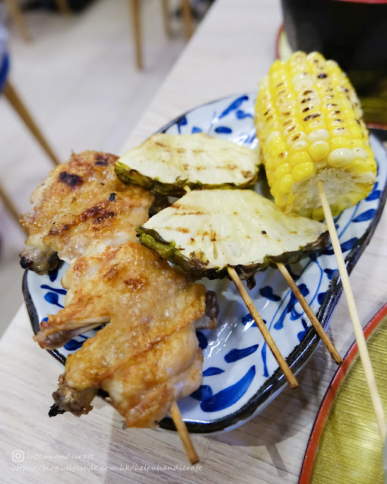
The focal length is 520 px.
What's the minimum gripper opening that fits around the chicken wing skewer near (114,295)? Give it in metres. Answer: 0.085
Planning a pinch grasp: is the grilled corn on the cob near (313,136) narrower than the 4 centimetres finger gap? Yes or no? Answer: no
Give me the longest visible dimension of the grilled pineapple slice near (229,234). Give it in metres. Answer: 0.098
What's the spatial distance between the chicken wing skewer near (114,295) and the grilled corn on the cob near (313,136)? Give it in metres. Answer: 0.131
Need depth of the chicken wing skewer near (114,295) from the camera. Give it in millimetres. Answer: 246
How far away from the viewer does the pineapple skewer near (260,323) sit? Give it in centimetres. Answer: 24.0
